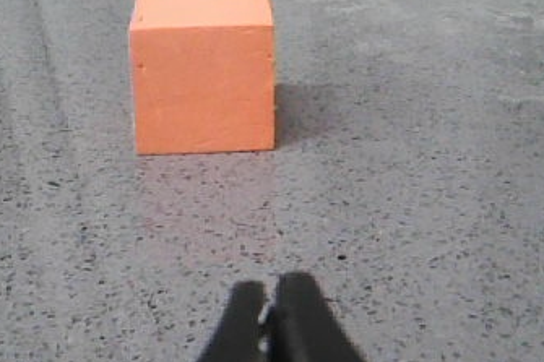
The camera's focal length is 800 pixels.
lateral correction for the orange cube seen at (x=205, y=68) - Left
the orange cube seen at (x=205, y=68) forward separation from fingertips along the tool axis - 22.5 cm
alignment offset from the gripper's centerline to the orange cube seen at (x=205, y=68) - Left: 3.2 cm, down: 2.7 cm
